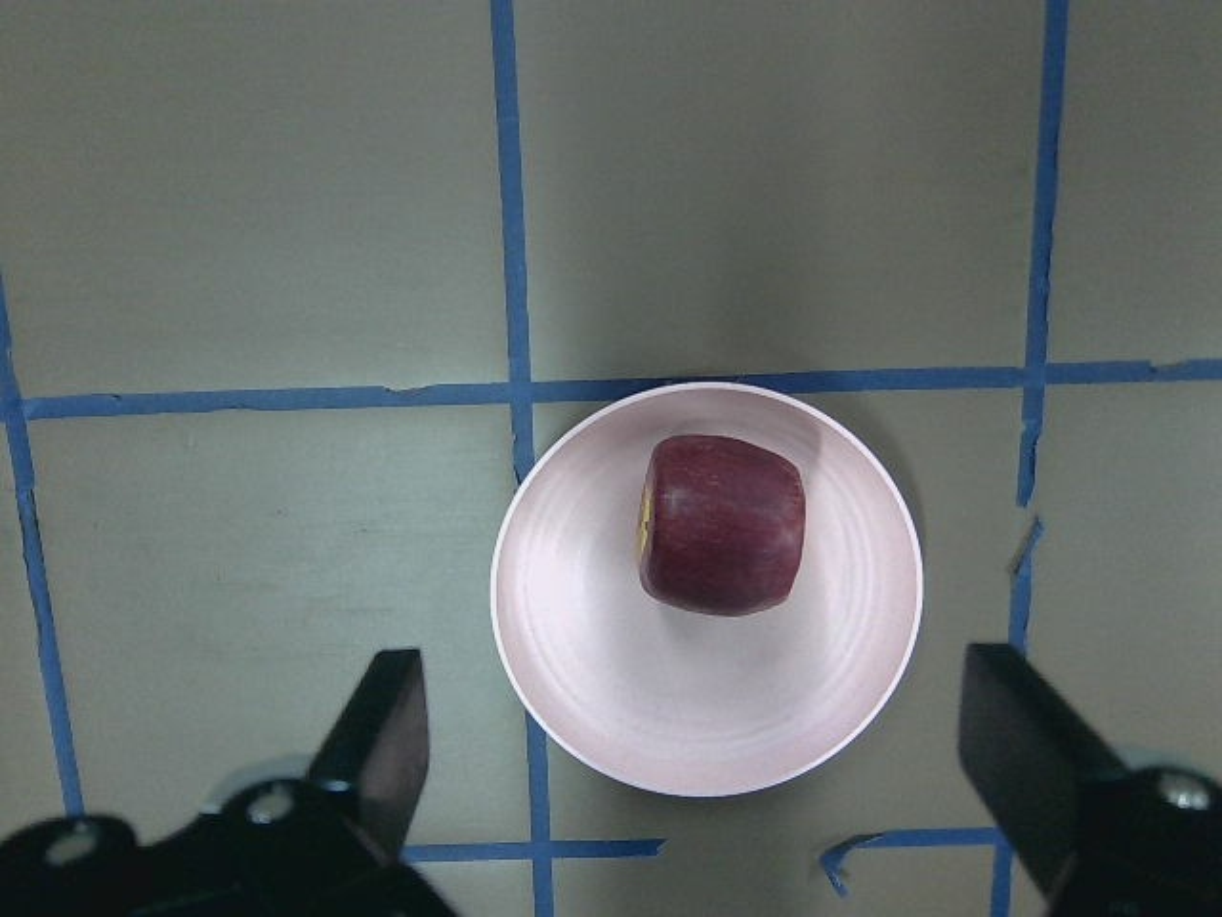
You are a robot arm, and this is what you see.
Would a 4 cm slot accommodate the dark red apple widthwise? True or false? false
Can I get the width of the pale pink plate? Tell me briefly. Probably around 19.7 cm.
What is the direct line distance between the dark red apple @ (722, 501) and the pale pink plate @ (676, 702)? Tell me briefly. About 13.8 cm apart.
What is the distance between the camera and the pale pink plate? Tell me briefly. 43.9 cm, roughly.
